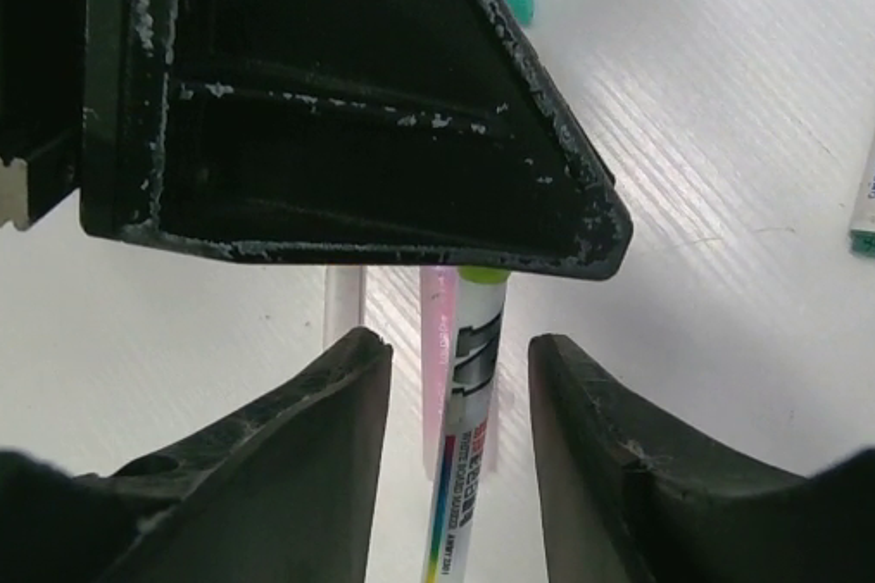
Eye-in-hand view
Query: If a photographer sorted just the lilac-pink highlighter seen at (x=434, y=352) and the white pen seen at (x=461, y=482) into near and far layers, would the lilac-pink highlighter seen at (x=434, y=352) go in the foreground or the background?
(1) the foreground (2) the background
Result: (2) the background
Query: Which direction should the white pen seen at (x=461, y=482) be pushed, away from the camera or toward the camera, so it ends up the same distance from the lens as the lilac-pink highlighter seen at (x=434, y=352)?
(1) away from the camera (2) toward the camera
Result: (1) away from the camera
